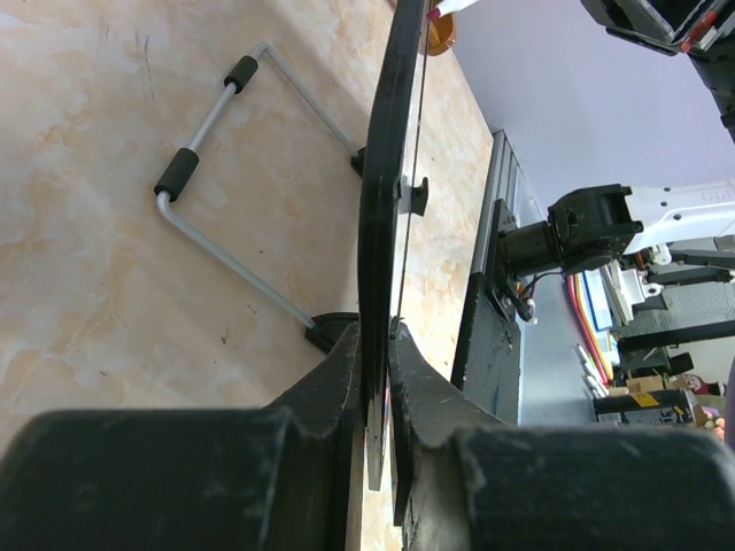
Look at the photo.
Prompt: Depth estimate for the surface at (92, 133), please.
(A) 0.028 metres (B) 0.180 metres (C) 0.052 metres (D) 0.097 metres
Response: (B) 0.180 metres

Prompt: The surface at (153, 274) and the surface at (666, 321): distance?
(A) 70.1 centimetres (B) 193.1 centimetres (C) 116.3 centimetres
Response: (B) 193.1 centimetres

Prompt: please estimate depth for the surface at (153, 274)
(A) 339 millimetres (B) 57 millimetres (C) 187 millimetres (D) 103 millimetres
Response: (C) 187 millimetres

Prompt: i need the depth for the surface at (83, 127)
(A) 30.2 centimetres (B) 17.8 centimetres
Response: (B) 17.8 centimetres

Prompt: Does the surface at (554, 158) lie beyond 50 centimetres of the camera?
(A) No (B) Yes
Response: (B) Yes

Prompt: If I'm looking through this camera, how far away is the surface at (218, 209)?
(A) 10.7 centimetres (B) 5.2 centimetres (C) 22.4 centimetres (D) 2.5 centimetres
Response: (C) 22.4 centimetres

